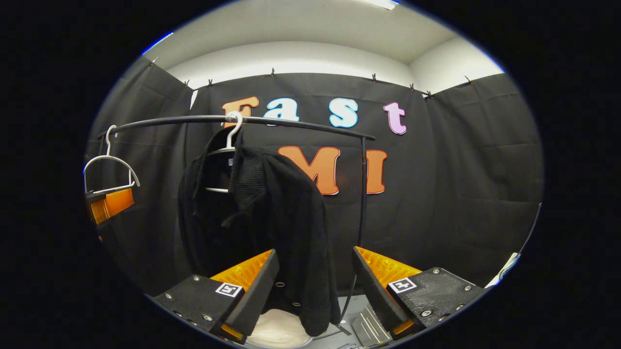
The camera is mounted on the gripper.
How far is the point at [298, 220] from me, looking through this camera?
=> 27.6 cm
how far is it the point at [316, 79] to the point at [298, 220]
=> 114.4 cm
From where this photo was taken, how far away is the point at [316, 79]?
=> 94.8 cm
